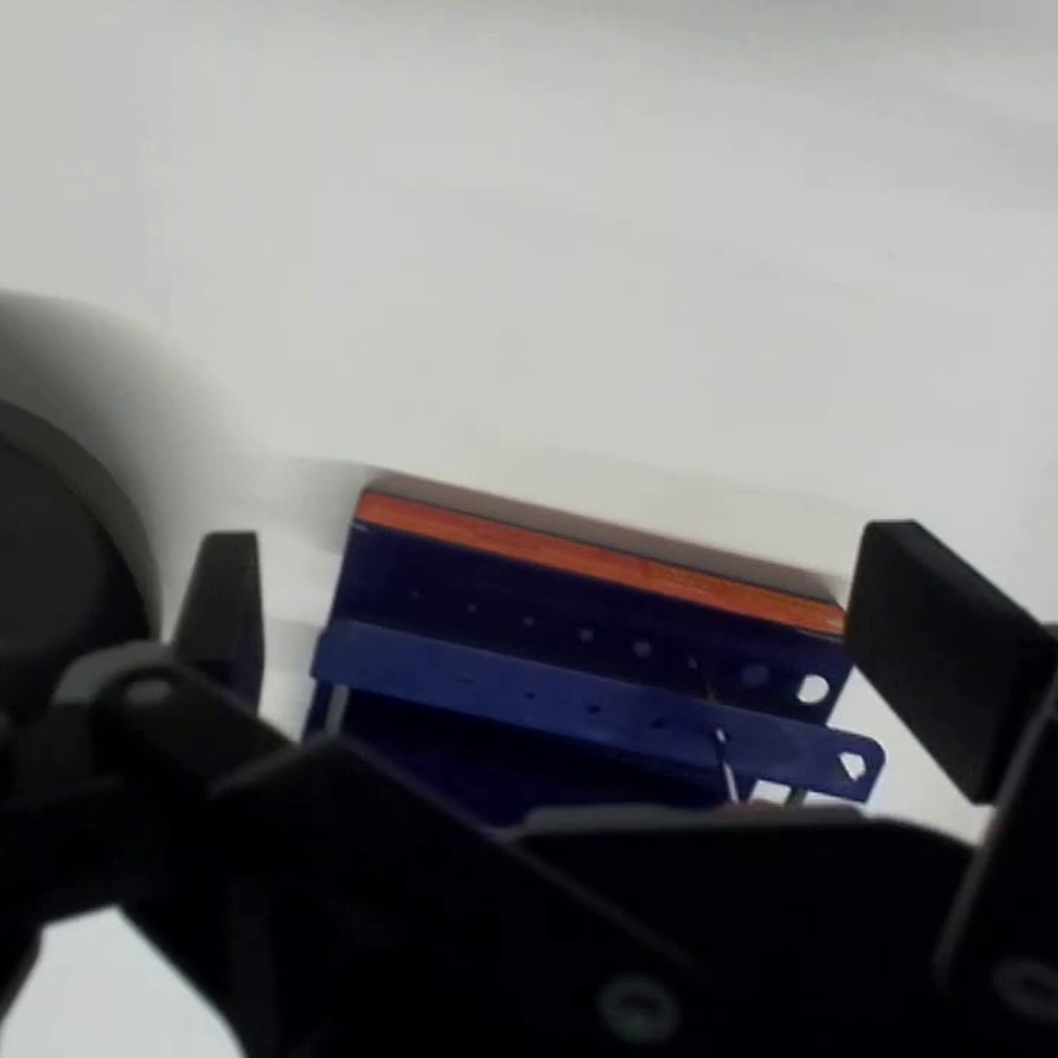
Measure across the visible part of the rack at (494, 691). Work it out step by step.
Actual span ≈ 20.3 cm
Edges: (325, 630), (882, 767)
Apparent span = √((882 − 325)² + (767 − 630)²) = 574 px
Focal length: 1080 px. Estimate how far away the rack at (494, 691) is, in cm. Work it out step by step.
Distance from the camera = focal length × actual span / apparent span = 1080 × 20.3 / 574 = 38.2 cm
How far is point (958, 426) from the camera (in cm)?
39.9
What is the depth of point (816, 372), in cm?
39.4
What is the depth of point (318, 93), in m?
0.370
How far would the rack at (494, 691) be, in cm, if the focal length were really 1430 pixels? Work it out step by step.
Distance from the camera = focal length × actual span / apparent span = 1430 × 20.3 / 574 = 50.6 cm
